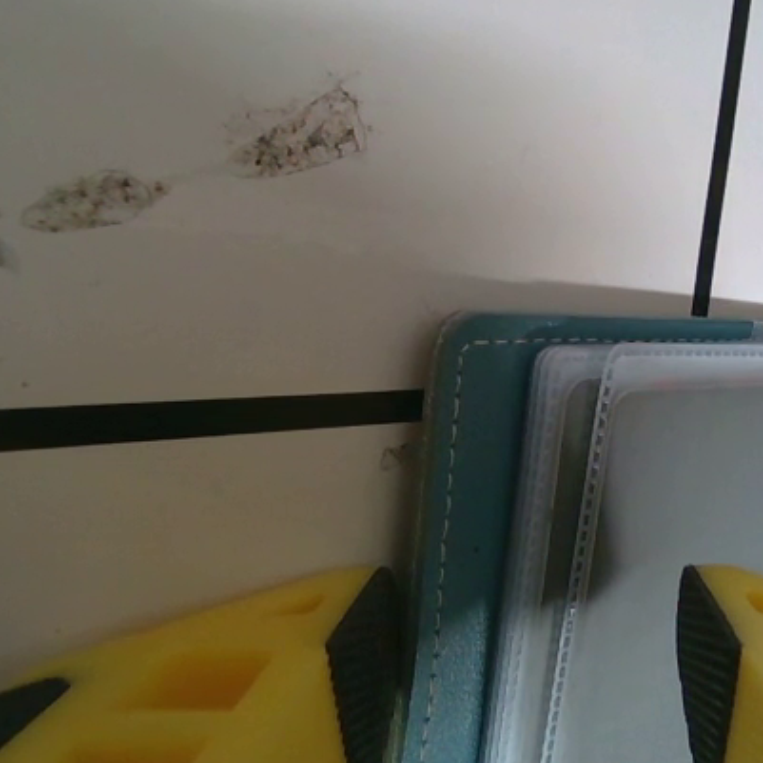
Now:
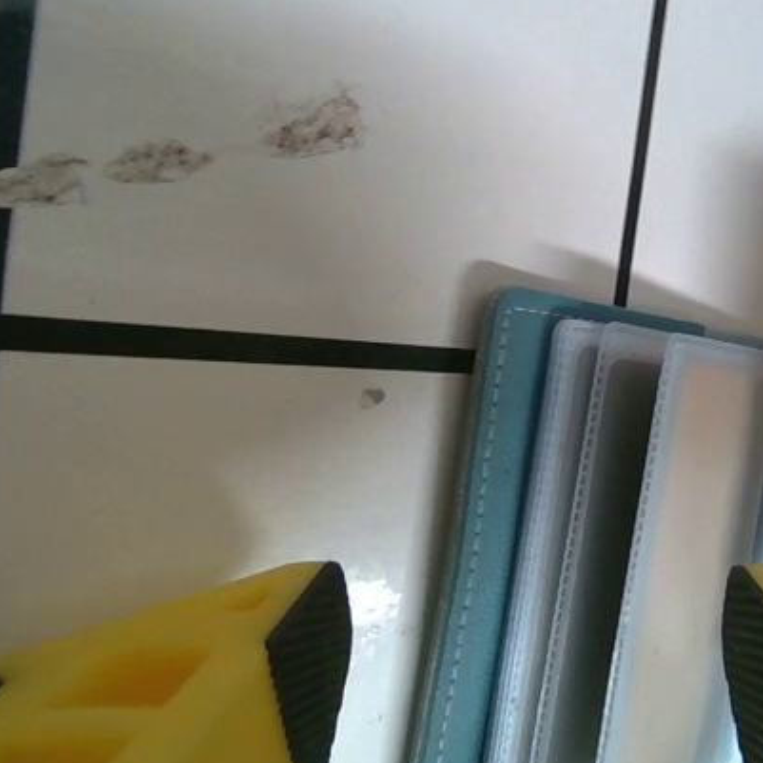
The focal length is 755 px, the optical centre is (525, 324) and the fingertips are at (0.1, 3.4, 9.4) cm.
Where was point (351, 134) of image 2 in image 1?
[351, 137]
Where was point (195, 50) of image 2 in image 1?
[131, 46]
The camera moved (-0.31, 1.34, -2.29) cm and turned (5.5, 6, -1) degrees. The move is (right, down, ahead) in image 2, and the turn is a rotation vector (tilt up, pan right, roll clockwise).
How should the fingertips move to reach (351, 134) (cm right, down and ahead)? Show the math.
Match in image 1: (351, 137)
Lens distortion: small
Corrected for the turn = (351, 137) rotated by (-5.5, -6, 1) degrees = (272, 204)
Parallax in x = 272 - 351 = -79 px
Pixels from centre = 272 - 525 = -253 px
Depth = (focal length × move right - pixels from centre × move ahead) / parallax = (755 × (-0.31) - (-253) × (-2.29)) / (-79) = (-234.05 - 579.37) / (-79) = -813.42 / (-79) = 10.3 cm
Right of the camera = (x - centre x) × depth / focal length = (351 - 525) × 10.3 / 755 = -2.4 cm
Down from the camera = (y - centre y) × depth / focal length = (134 - 324) × 10.3 / 755 = -2.6 cm
From the fingertips = (right, down, depth) - fingertips = (-2.4, -2.6, 10.3) - (0.1, 3.4, 9.4) = (-2.5, -6.0, 0.9) cm
Is that point where the fingertips would close? no
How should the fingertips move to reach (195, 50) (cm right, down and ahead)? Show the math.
Match in image 1: (131, 46)
Lens distortion: small
Corrected for the turn = (131, 46) rotated by (-5.5, -6, 1) degrees = (43, 104)
Parallax in x = 43 - 195 = -152 px
Pixels from centre = 43 - 525 = -482 px
Depth = (focal length × move right - pixels from centre × move ahead) / parallax = (755 × (-0.31) - (-482) × (-2.29)) / (-152) = (-234.05 - 1103.78) / (-152) = -1337.83 / (-152) = 8.8 cm
Right of the camera = (x - centre x) × depth / focal length = (195 - 525) × 8.8 / 755 = -3.8 cm
Down from the camera = (y - centre y) × depth / focal length = (50 - 324) × 8.8 / 755 = -3.2 cm
From the fingertips = (right, down, depth) - fingertips = (-3.8, -3.2, 8.8) - (0.1, 3.4, 9.4) = (-3.9, -6.6, -0.6) cm
Is that point where the fingertips would close? no
